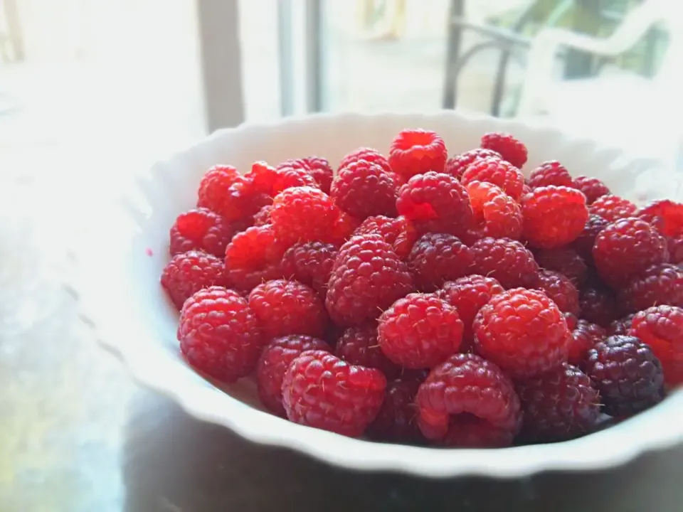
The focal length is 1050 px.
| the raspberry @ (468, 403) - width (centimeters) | 2.0 |
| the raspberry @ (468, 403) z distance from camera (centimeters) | 19.3 |
